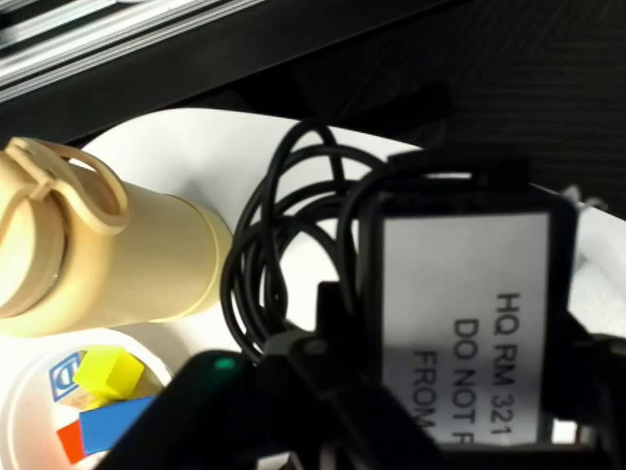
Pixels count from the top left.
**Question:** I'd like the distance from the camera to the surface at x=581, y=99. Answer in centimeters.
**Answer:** approx. 116.8 centimeters

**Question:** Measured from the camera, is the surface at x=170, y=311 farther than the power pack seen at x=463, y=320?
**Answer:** yes

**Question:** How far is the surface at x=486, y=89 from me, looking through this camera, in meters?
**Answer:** approx. 1.209 meters

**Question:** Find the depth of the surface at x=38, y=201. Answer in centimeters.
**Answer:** approx. 24.6 centimeters

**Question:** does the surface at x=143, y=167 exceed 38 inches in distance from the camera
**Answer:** no

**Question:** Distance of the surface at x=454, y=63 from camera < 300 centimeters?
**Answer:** yes

